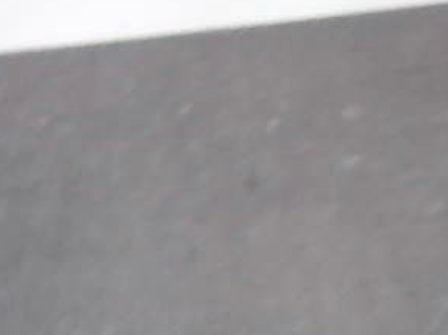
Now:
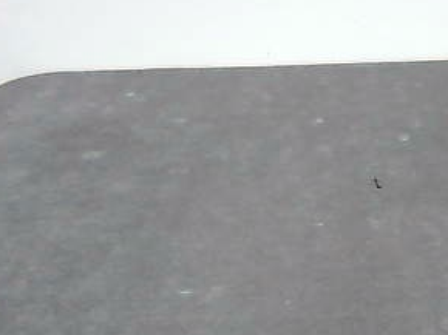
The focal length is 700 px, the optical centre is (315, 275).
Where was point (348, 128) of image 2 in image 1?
[217, 118]
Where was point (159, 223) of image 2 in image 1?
[39, 256]
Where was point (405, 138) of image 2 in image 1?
[273, 124]
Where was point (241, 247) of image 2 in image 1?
[126, 277]
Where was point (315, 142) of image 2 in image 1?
[186, 138]
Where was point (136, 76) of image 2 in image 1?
out of view
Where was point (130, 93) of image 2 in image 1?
out of view
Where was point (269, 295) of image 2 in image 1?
[160, 330]
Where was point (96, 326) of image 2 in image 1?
out of view
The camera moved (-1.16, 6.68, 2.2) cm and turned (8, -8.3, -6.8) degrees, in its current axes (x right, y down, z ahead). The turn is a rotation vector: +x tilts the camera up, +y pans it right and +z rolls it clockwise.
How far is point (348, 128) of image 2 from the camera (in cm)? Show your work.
In image 1: (217, 118)
Lens distortion: small
Corrected for the turn = (217, 118) rotated by (-8, 8.3, 6.8) degrees = (333, 215)
Parallax in y = 215 - 128 = 87 px
Pixels from centre = 215 - 275 = -60 px
Depth = (focal length * move down - pixels from centre * move ahead) / parallax = (700 * 6.68 - (-60) * 2.2) / 87 = (4676 - (-132)) / 87 = 4808 / 87 = 55.3 cm
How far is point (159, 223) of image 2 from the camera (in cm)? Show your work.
In image 1: (39, 256)
Lens distortion: small
Corrected for the turn = (39, 256) rotated by (-8, 8.3, 6.8) degrees = (148, 327)
Parallax in y = 327 - 223 = 104 px
Pixels from centre = 327 - 275 = 52 px
Depth = (focal length * move down - pixels from centre * move ahead) / parallax = (700 * 6.68 - 52 * 2.2) / 104 = (4676 - 114.4) / 104 = 4561.6 / 104 = 43.9 cm
